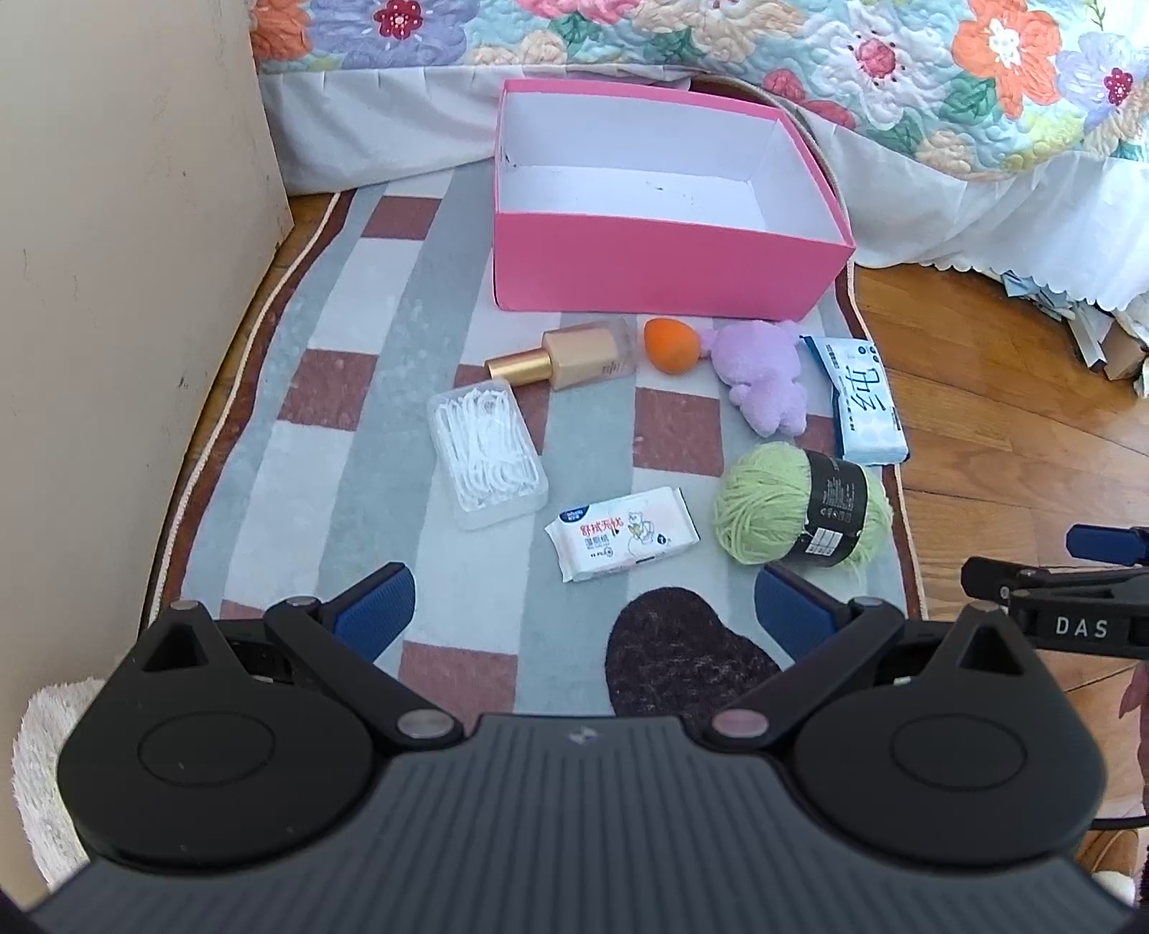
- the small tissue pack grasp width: 42 millimetres
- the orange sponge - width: 45 millimetres
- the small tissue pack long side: 85 millimetres
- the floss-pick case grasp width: 60 millimetres
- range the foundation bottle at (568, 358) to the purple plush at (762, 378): 151 millimetres
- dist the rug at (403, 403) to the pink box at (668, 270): 225 millimetres
